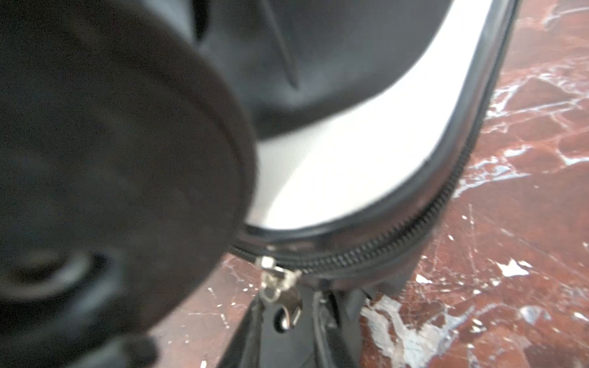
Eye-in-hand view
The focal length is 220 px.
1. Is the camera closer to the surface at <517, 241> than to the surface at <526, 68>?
yep
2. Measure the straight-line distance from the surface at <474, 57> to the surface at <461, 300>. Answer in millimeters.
about 137 millimeters
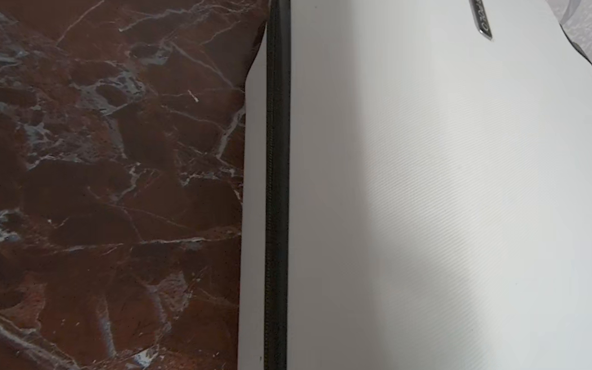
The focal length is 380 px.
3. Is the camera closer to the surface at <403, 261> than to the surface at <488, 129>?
yep
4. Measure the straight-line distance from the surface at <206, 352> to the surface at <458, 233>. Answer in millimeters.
about 215 millimeters
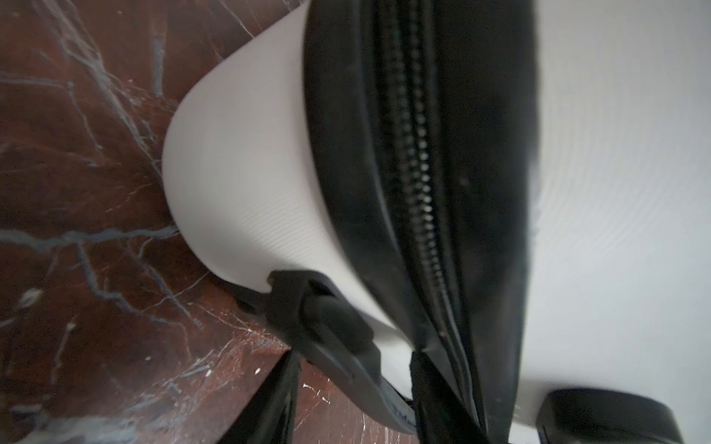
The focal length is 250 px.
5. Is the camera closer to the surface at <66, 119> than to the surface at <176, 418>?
yep
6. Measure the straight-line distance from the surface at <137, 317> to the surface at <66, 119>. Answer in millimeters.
about 67 millimeters
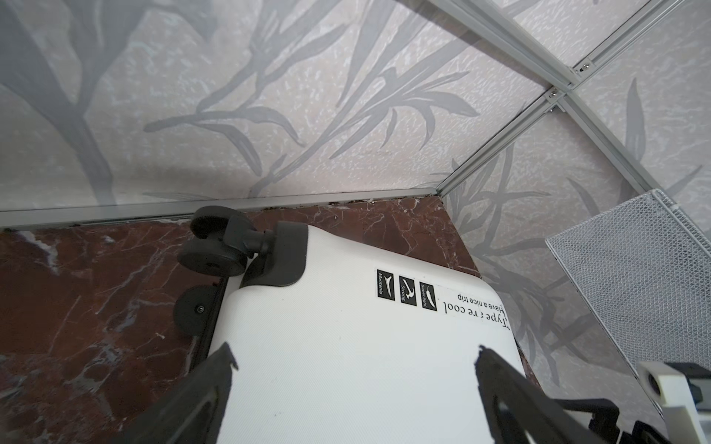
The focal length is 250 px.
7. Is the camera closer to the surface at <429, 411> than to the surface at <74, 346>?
yep
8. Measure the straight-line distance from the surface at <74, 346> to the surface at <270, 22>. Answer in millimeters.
about 395 millimeters
